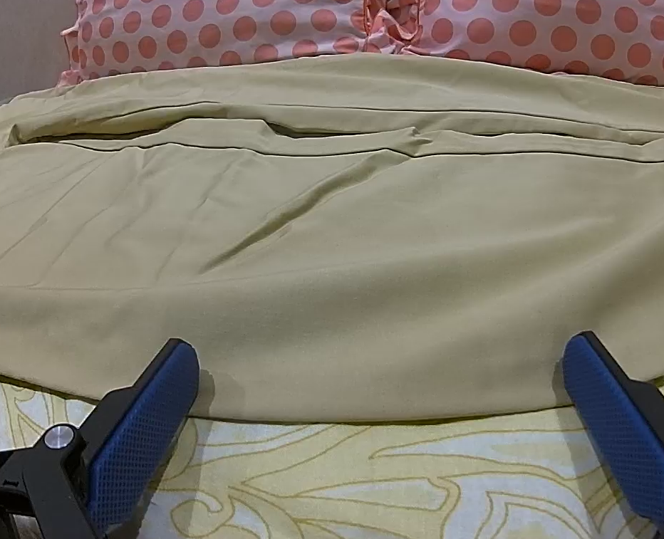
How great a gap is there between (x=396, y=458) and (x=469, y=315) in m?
0.05

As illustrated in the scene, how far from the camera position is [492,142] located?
0.24 metres

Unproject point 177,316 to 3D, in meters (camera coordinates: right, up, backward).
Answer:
(-0.047, -0.015, -0.129)

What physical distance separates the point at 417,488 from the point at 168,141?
10.00 inches

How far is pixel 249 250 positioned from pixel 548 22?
389mm

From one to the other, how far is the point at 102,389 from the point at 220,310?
0.04 m

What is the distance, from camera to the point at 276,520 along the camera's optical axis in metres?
0.08

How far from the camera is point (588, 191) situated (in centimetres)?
18.3

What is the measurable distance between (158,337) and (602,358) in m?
0.12

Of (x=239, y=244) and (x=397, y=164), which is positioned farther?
(x=397, y=164)

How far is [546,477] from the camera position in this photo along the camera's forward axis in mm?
83

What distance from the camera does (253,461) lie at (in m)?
0.10

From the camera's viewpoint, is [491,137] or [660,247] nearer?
[660,247]

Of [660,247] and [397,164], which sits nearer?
[660,247]

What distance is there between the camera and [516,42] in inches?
14.83

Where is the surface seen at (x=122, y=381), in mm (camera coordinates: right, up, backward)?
(-62, -34, -116)

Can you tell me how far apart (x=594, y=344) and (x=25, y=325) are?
0.603ft

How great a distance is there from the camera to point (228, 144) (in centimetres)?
25.2

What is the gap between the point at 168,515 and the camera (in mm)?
85

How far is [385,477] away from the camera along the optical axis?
3.57 inches

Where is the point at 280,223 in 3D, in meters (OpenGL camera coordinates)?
(-0.022, 0.019, -0.183)

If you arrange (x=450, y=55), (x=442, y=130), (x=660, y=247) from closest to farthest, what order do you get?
(x=660, y=247)
(x=442, y=130)
(x=450, y=55)

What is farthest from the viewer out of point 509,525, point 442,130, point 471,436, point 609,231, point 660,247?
point 442,130
